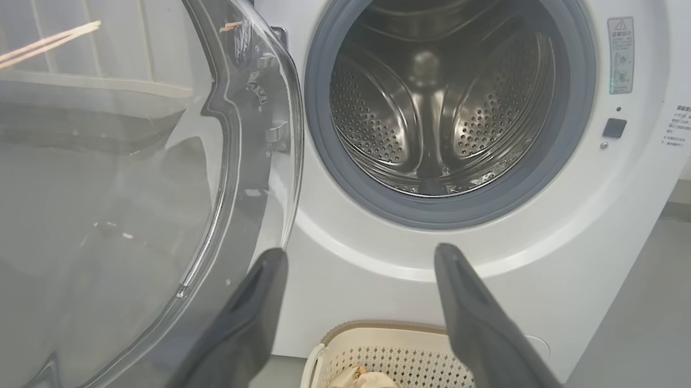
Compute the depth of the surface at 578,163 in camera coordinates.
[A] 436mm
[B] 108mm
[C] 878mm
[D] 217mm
A
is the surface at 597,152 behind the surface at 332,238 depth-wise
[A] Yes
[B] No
B
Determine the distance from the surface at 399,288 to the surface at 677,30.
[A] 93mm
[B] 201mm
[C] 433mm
C
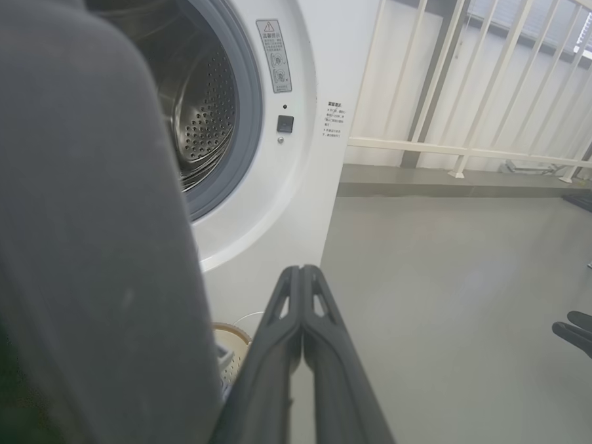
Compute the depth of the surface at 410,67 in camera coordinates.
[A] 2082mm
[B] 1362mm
B
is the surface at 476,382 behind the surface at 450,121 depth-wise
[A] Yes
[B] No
B
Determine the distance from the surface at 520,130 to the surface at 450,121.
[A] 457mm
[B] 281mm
A
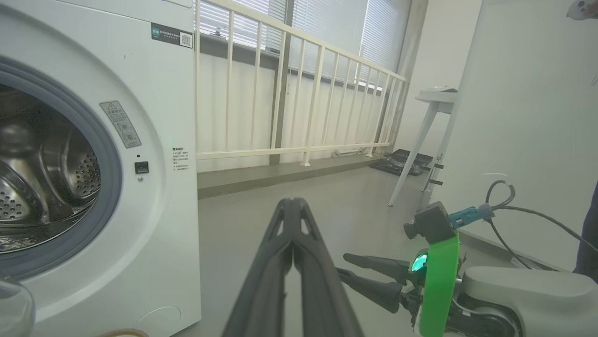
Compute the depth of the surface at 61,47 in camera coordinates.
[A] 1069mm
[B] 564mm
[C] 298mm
C
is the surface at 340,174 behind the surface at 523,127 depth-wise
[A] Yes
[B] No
A
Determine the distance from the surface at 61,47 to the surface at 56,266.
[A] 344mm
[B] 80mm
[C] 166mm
A
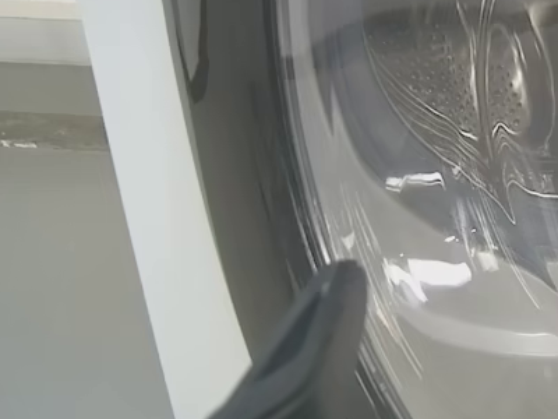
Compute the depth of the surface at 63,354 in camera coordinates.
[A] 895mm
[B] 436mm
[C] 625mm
A
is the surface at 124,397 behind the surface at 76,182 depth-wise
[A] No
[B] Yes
A
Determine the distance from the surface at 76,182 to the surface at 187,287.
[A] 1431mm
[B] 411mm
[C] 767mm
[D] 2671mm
C
